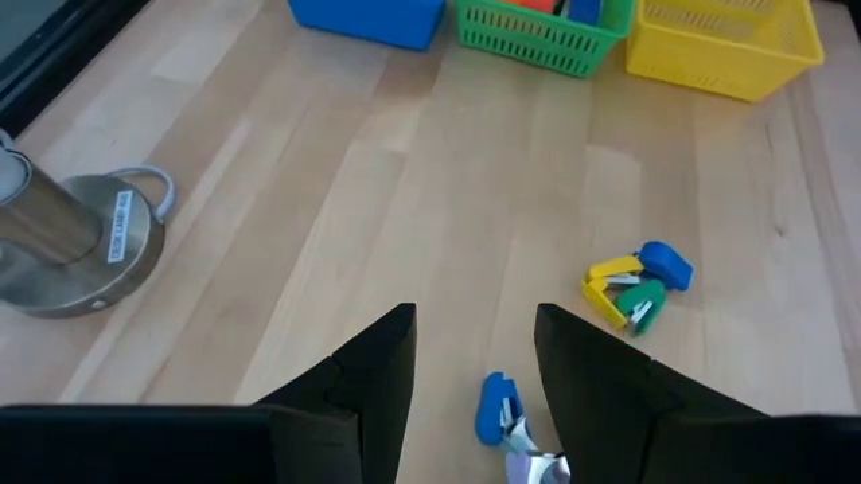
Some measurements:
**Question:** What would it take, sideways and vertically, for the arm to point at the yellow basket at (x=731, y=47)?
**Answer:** 234 mm right, 89 mm up

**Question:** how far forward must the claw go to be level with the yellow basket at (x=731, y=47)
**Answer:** 294 mm

